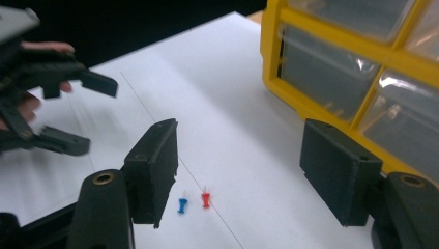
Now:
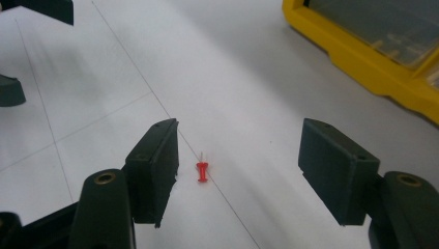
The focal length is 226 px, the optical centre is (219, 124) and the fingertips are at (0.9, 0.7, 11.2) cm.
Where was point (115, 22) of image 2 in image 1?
[139, 88]
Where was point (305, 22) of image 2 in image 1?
[278, 89]
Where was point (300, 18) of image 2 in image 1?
[275, 86]
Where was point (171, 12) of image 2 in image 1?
[180, 79]
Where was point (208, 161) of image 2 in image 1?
[210, 192]
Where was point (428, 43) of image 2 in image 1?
[357, 105]
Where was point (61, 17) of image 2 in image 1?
[106, 91]
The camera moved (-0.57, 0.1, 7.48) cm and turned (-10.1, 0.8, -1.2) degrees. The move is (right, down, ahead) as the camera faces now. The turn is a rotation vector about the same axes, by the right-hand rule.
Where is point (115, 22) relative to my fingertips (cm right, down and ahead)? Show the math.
Match in image 1: (139, 88)
Lens distortion: small, but the shift is too small to rely on once the turn is undone
Estimated depth ≈ 27.4 cm
Right of the camera ≈ -12.7 cm
Down from the camera ≈ -12.5 cm
From the fingertips = (right, down, depth) - fingertips = (-12.7, -12.5, 27.4) - (0.9, 0.7, 11.2) = (-13.6, -13.2, 16.2) cm
Between the fingers? no
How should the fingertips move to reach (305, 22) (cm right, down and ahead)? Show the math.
Match in image 1: (278, 89)
Lens distortion: small
Without the rotation = (278, 89) rotated by (10.1, -0.8, 1.2) degrees = (278, 48)
Shift in x = 278 - 305 = -27 px
Pixels from centre = 278 - 219 = 59 px
Depth = (focal length × move right - pixels from centre × move ahead) / shift = (226 × (-0.57) - 59 × 7.48) / (-27) = (-128.82 - 441.32) / (-27) = -570.14 / (-27) = 21.1 cm
Right of the camera ≈ 8.2 cm
Down from the camera ≈ -9.6 cm
From the fingertips = (right, down, depth) - fingertips = (8.2, -9.6, 21.1) - (0.9, 0.7, 11.2) = (7.3, -10.3, 9.9) cm
Between the fingers? no
